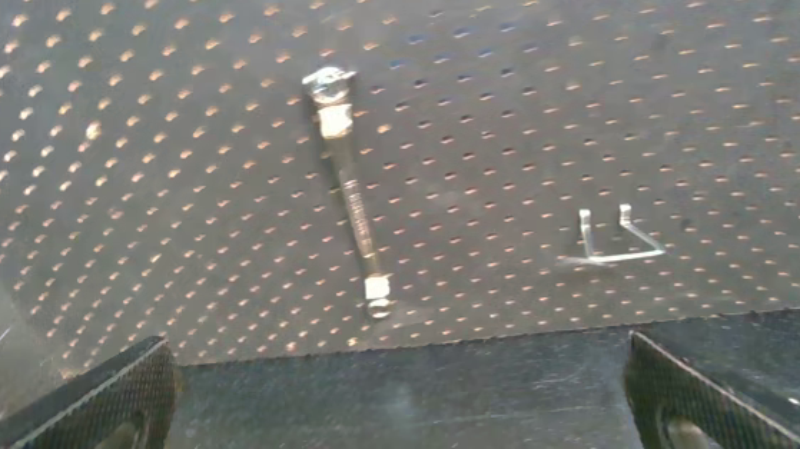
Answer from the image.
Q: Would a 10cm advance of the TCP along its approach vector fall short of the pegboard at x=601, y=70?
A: Yes.
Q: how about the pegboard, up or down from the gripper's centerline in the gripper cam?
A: Seen from the hand camera, aiming at the pegboard calls for a shift up.
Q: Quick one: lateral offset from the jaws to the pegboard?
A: The left/right gap between the gripper fingers and the pegboard measures 11.1cm to the right.
